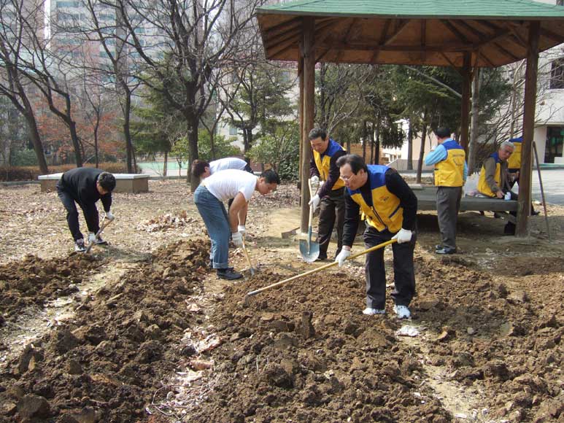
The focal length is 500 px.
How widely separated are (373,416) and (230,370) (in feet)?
3.32

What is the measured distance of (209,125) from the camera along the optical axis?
29438 mm

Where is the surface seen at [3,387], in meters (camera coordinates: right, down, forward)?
(-1.60, 1.01, 2.88)

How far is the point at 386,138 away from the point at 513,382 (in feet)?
64.4

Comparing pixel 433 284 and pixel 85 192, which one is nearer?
pixel 433 284

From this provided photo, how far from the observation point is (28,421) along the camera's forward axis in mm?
2518

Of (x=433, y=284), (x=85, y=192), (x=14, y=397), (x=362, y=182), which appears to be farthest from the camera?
(x=85, y=192)

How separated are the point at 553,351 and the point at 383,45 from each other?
6699 mm

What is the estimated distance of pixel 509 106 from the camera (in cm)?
1406

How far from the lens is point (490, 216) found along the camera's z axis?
990 cm

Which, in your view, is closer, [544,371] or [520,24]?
[544,371]

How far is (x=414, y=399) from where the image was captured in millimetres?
2902

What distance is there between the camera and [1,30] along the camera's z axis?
2092 cm

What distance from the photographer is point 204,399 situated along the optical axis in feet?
9.68

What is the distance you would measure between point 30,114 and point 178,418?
1880 centimetres

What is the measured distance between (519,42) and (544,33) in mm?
493

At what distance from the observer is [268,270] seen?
5672mm

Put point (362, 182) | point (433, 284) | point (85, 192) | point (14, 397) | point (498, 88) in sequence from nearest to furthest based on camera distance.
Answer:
point (14, 397) → point (362, 182) → point (433, 284) → point (85, 192) → point (498, 88)

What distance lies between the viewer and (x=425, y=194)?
852 centimetres

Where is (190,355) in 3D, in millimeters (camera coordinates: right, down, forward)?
(-651, 1028, 3566)

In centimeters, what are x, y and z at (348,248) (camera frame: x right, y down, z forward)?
(57, 32, 429)

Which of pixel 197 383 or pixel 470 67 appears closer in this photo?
pixel 197 383

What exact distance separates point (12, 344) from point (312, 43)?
5250 millimetres
